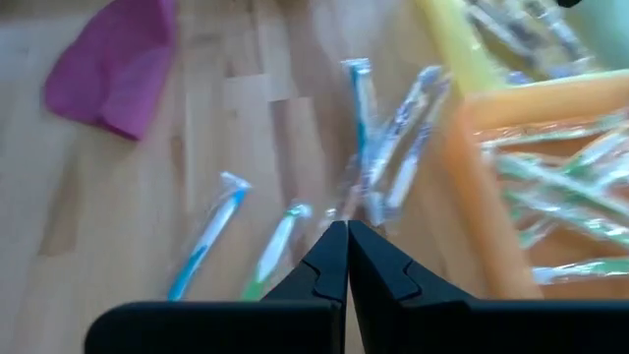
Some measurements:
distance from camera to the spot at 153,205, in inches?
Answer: 11.3 in.
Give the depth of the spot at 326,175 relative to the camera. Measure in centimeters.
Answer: 30.7 cm.
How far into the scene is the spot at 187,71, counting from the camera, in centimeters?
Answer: 35.5 cm.
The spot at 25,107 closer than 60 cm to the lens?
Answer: Yes.
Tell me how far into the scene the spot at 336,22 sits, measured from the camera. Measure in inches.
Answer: 15.6 in.
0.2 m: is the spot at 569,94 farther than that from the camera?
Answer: Yes.
